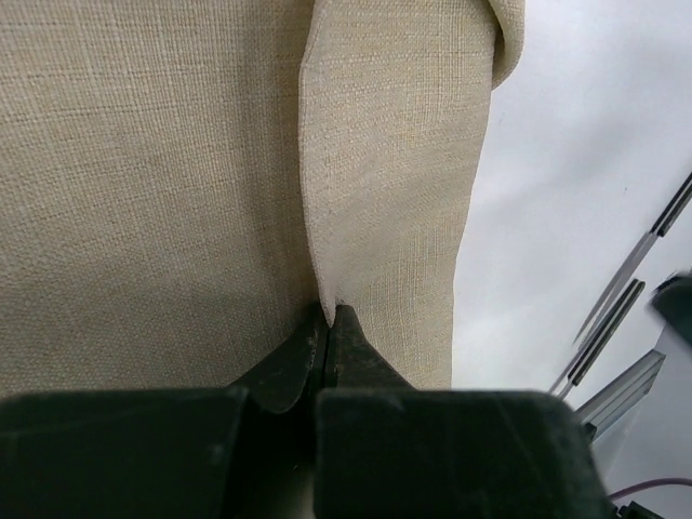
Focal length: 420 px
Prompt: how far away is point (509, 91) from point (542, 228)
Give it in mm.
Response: 91 mm

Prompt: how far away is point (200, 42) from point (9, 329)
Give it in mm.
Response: 76 mm

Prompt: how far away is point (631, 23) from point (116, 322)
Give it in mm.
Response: 258 mm

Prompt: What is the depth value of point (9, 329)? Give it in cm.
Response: 9.2 cm

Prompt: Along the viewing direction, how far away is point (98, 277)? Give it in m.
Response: 0.098 m

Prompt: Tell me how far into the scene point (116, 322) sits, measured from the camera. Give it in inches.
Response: 4.1 in

